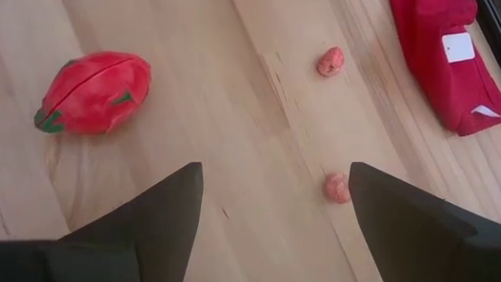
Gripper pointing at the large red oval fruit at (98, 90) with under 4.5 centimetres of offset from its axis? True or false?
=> false
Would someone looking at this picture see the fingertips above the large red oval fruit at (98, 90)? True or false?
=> false
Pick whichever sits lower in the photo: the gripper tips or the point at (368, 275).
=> the point at (368, 275)
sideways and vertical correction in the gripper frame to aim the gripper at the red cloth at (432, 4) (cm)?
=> right: 20.2 centimetres / up: 5.7 centimetres
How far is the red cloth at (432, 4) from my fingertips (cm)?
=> 35.6 centimetres
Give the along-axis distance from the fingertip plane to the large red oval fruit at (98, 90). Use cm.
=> 7.7 centimetres
